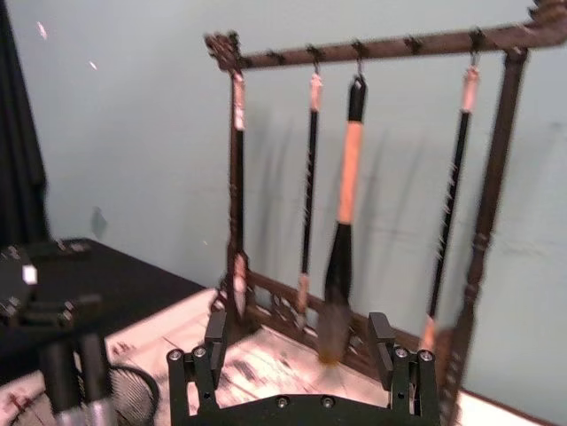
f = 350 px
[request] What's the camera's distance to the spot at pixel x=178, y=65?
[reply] around 560 millimetres
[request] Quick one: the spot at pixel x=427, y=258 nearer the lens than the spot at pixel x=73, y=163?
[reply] yes
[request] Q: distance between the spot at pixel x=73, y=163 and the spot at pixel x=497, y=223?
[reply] around 843 millimetres
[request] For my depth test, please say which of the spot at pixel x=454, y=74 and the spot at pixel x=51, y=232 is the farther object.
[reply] the spot at pixel x=51, y=232
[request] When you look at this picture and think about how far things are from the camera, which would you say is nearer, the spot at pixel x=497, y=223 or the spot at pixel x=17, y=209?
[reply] the spot at pixel x=497, y=223
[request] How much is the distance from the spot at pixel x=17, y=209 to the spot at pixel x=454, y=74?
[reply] around 943 millimetres
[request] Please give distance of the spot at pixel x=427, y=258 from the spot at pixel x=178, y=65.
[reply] around 473 millimetres
